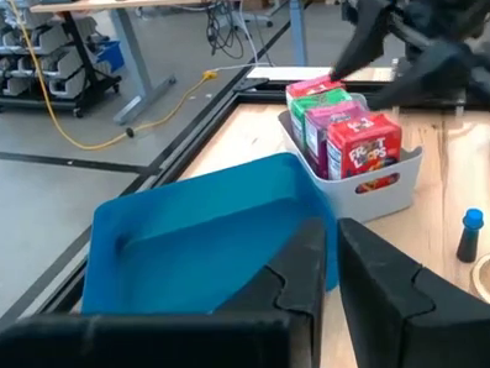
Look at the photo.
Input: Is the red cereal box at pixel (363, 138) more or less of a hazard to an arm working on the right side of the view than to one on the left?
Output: More
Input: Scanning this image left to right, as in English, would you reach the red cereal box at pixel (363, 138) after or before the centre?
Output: After
